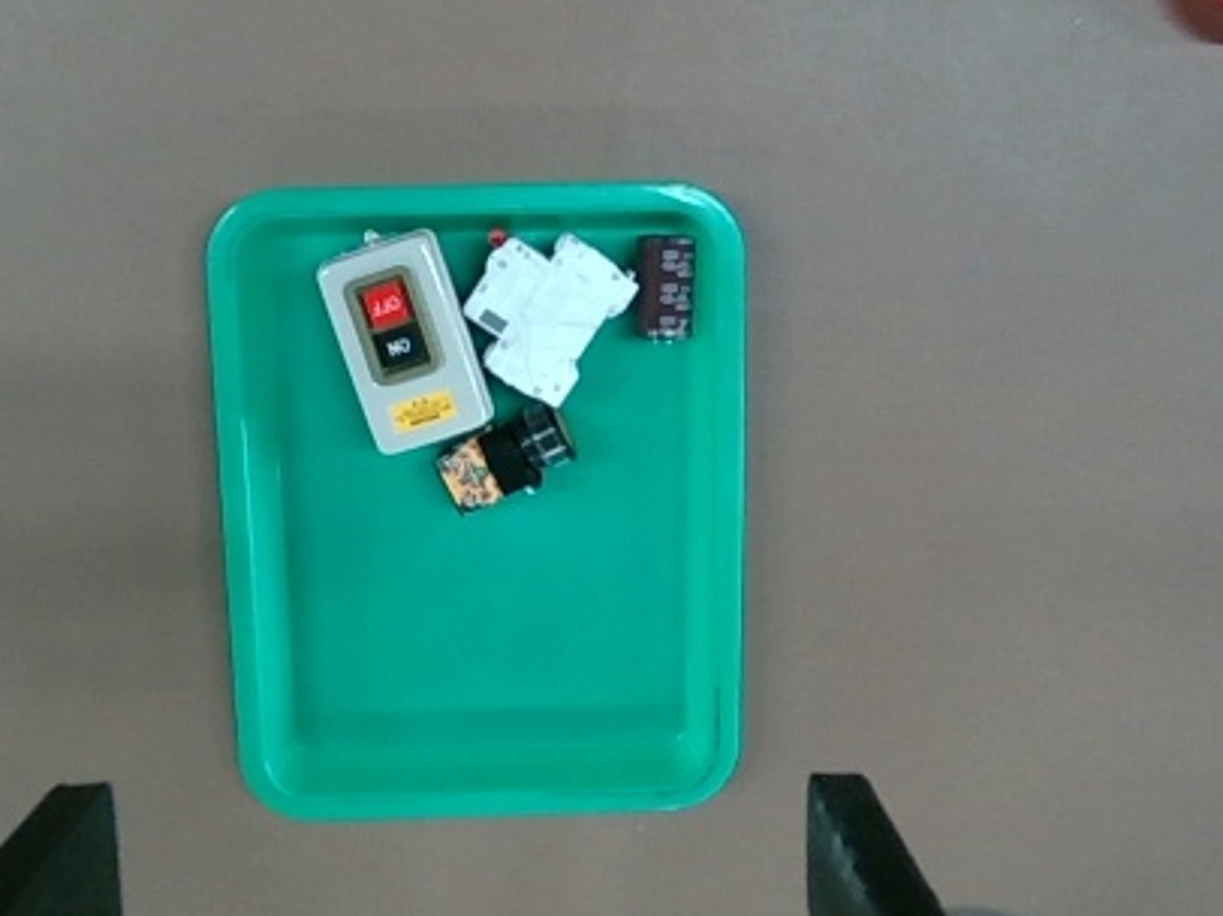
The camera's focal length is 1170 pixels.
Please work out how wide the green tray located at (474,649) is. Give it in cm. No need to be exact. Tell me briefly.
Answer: 27cm, roughly.
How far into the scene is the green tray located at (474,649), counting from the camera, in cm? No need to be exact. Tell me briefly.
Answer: Maybe 63cm.
